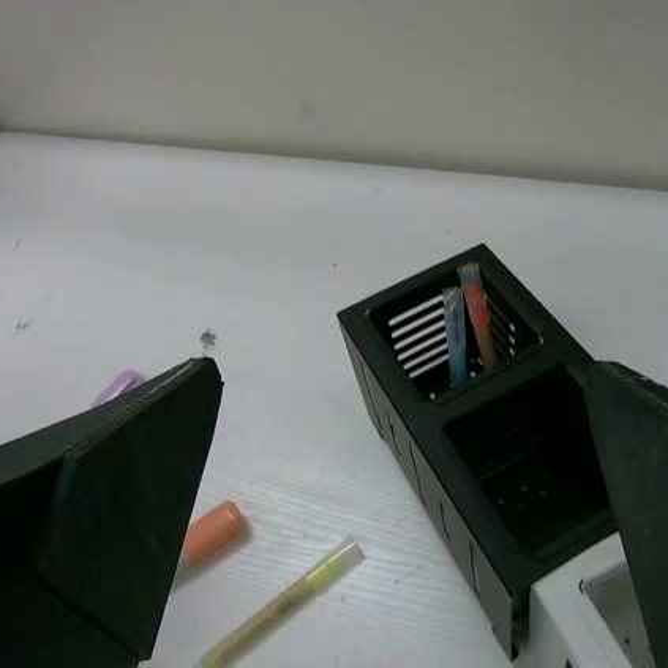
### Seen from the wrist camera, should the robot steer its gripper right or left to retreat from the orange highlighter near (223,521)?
Right

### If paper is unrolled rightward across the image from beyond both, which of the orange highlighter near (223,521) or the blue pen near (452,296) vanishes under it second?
The blue pen

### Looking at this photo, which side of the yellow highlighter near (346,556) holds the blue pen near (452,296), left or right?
Right

